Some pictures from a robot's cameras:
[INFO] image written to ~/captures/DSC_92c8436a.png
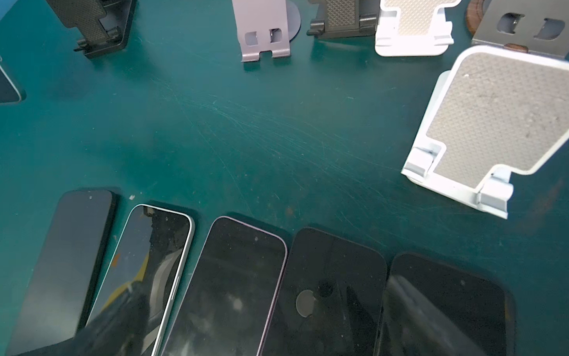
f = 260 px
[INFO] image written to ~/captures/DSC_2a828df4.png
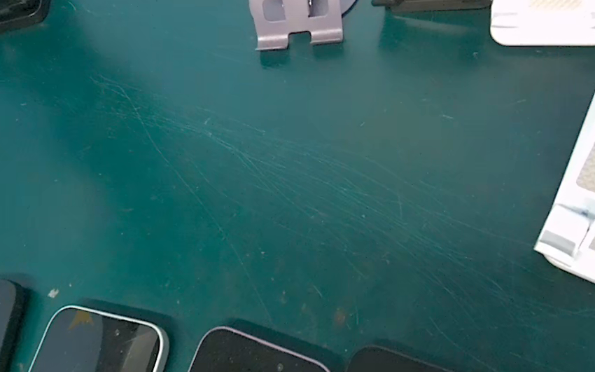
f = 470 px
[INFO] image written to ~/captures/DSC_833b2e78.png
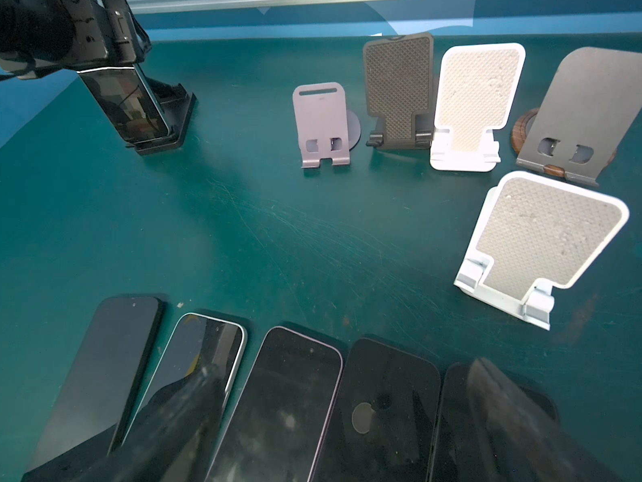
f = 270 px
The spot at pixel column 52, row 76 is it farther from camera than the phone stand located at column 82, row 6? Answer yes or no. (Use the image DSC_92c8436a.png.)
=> yes
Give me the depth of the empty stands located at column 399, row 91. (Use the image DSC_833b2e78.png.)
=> approx. 0.262 m
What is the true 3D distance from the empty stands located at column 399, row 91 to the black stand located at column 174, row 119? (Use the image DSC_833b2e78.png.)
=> approx. 0.336 m
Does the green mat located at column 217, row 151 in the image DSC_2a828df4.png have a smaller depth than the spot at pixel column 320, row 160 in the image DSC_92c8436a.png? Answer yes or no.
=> no
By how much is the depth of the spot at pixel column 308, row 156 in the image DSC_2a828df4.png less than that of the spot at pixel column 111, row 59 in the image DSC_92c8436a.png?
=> 0.070 m
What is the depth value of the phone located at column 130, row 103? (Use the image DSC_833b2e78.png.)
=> approx. 0.357 m
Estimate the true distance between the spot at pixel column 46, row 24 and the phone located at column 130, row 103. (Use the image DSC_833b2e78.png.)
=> approx. 0.111 m
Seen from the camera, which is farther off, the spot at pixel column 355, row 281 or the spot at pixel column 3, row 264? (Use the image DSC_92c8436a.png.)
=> the spot at pixel column 3, row 264
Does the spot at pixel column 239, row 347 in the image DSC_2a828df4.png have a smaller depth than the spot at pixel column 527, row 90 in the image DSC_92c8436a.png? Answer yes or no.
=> no
